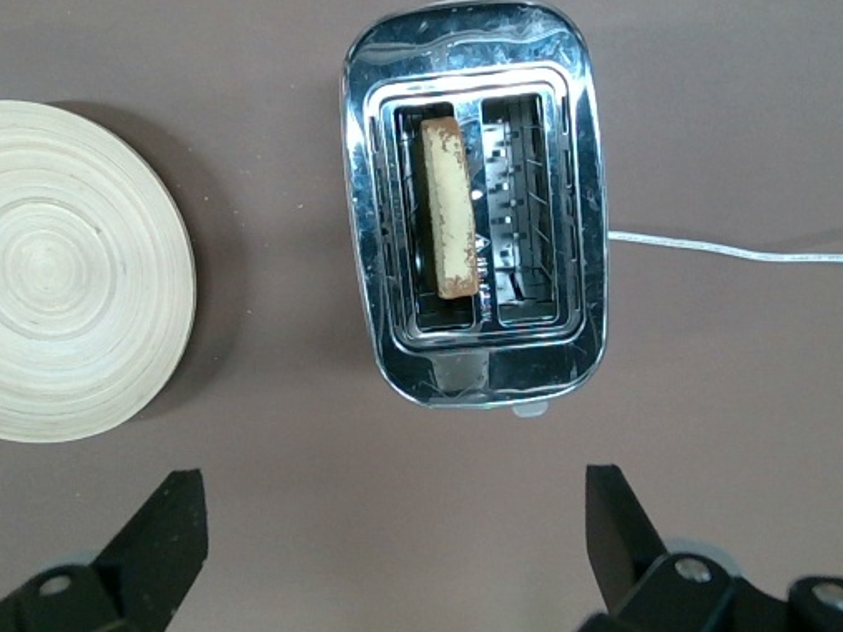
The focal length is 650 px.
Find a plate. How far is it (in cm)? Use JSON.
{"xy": [49, 270], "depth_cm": 57.7}
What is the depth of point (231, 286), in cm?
59.2
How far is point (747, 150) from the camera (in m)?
0.556
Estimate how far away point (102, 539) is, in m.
0.637
